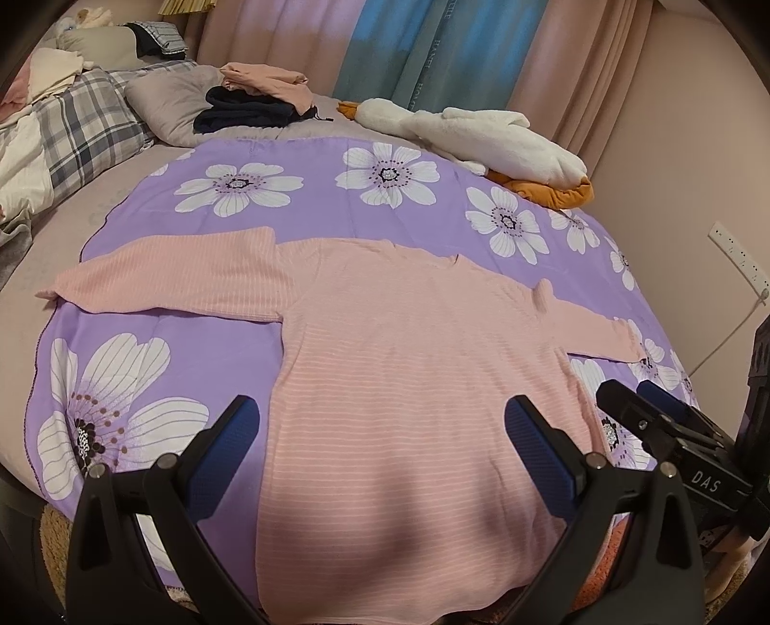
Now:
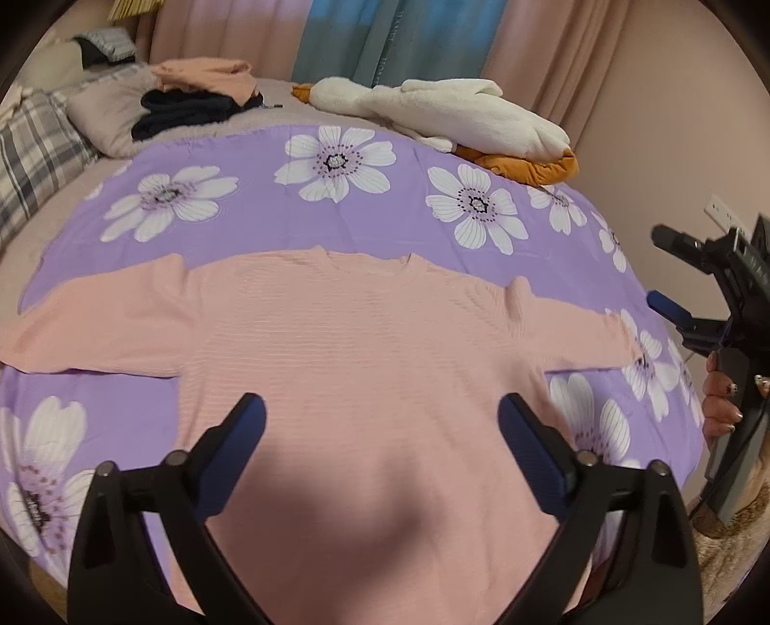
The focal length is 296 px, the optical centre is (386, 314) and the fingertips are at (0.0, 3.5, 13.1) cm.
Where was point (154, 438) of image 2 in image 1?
[249, 373]
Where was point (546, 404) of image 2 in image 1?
[570, 375]
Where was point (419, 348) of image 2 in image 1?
[471, 323]
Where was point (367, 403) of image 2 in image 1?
[434, 357]
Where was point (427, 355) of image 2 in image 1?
[476, 328]
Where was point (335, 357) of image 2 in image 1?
[407, 322]
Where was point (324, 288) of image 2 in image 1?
[394, 271]
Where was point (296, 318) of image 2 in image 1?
[375, 290]
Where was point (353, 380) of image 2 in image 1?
[422, 340]
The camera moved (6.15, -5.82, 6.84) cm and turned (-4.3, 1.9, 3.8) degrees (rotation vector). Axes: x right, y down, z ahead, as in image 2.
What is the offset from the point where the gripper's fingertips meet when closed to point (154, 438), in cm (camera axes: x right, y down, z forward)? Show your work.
Match in image 1: (249, 373)
Lens distortion: too large to triangulate
Estimated depth ~ 16.3 cm
Right of the camera ~ -18.2 cm
Down from the camera ~ 9.7 cm
Offset = (right, down, depth) - fingertips = (-18.2, 9.7, 16.3) - (0.0, 3.5, 13.1) = (-18.2, 6.2, 3.2) cm
If I closed now, would that point be between the fingertips? no
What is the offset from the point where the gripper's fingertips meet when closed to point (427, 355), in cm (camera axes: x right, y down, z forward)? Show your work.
Match in image 1: (476, 328)
Lens distortion: small
Corrected for the turn = (476, 328) rotated by (4.3, -1.9, -3.8) degrees = (465, 300)
Disparity in y = 300 - 355 = -55 px
Pixels from centre = 300 - 314 = -14 px
Depth = (focal length * move down - pixels from centre * move ahead) / disparity = (296 * (-5.82) - (-14) * 6.84) / (-55) = (-1722.72 - (-95.76)) / (-55) = -1626.96 / (-55) = 29.6 cm
Right of the camera = (x - centre x) * depth / focal length = (427 - 386) * 29.6 / 296 = 4.1 cm
Down from the camera = (y - centre y) * depth / focal length = (355 - 314) * 29.6 / 296 = 4.1 cm
Offset = (right, down, depth) - fingertips = (4.1, 4.1, 29.6) - (0.0, 3.5, 13.1) = (4.1, 0.6, 16.5) cm
If I closed now, would that point be between the fingertips? no
